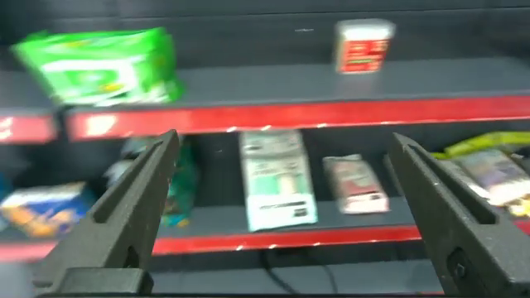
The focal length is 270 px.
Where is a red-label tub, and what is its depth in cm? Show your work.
Pixel: (363, 45)
Opposite edges: (365, 19), (365, 73)
Apparent size = 73 − 19 = 54 px
Actual size ≈ 8.9 cm
Distance = focal length × actual size ÷ apparent size = 270 × 8.9 ÷ 54 = 44.5 cm
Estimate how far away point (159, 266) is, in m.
1.119
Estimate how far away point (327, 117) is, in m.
0.438
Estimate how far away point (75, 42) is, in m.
0.381
